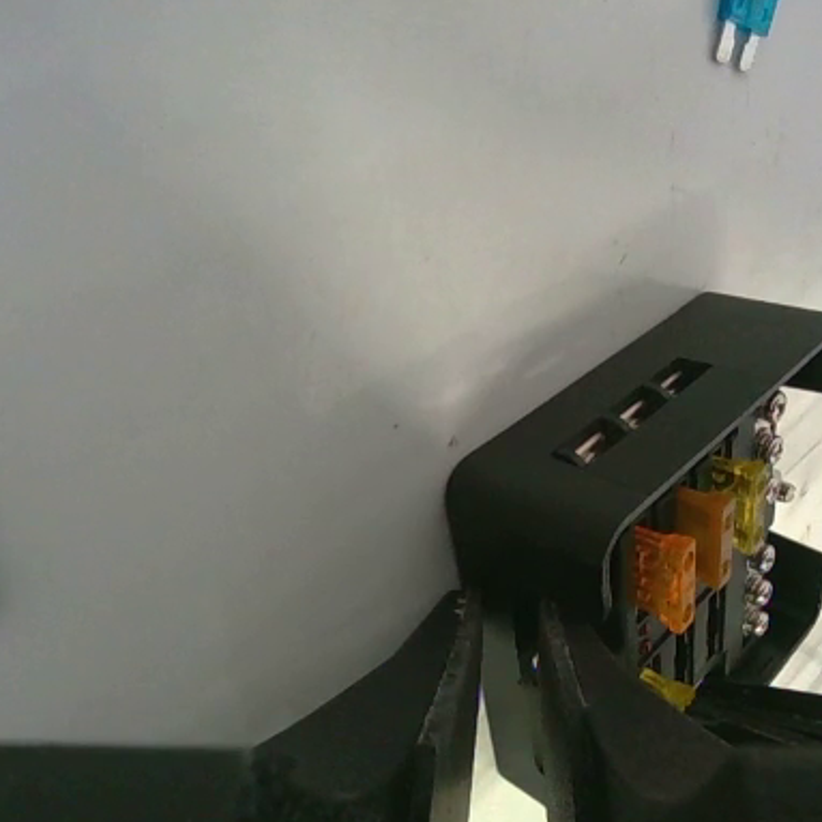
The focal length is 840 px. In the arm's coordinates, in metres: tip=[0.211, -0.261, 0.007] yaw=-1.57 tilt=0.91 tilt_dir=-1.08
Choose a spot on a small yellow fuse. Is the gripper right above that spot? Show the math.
Small yellow fuse: at (743, 479)
Where the gripper would land: (472, 596)
Error right in the picture ≈ 0.046 m
Error up in the picture ≈ 0.014 m
Picture right, in the arm's axes = (cos(yaw), sin(yaw)) = (cos(-1.57), sin(-1.57)) = (0.001, -1.000)
Picture up, in the arm's axes = (-sin(yaw), cos(yaw)) = (1.000, 0.001)
Move = error right * picture right + error up * picture up = 0.046 * (0.001, -1.000) + 0.014 * (1.000, 0.001) = (0.014, -0.046) m
Goal = tip + move = (0.211, -0.261) + (0.014, -0.046) = (0.225, -0.307) m
Distance to move = sqrt(0.014^2 + (-0.046)^2) = 0.048 m
Lined up (within 0.02 m)? 0.048 >= 0.02, so no
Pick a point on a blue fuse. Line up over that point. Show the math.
Blue fuse: at (747, 28)
Where the gripper would land: (472, 596)
Error right in the picture ≈ 0.082 m
Error up in the picture ≈ 0.089 m
Picture right, in the arm's axes = (cos(yaw), sin(yaw)) = (cos(-1.57), sin(-1.57)) = (0.001, -1.000)
Picture up, in the arm's axes = (-sin(yaw), cos(yaw)) = (1.000, 0.001)
Move = error right * picture right + error up * picture up = 0.082 * (0.001, -1.000) + 0.089 * (1.000, 0.001) = (0.089, -0.082) m
Goal = tip + move = (0.211, -0.261) + (0.089, -0.082) = (0.300, -0.343) m
Distance to move = sqrt(0.089^2 + (-0.082)^2) = 0.121 m
Lined up already (within 0.02 m)? 0.121 >= 0.02, so no
